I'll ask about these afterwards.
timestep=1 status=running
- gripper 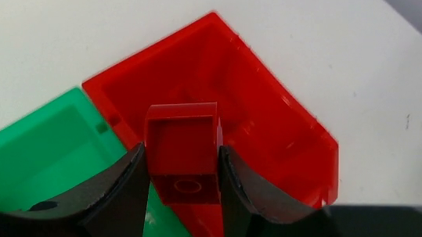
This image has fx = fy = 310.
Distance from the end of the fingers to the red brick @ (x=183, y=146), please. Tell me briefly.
About 1.6 cm straight-line.

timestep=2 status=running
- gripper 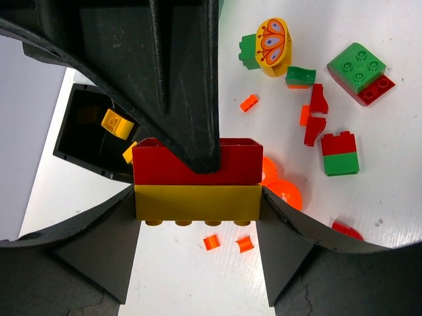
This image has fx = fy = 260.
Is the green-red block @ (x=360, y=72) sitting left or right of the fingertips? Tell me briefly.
Hmm, right.

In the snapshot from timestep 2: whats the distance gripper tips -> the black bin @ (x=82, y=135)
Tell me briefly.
About 35.4 cm.

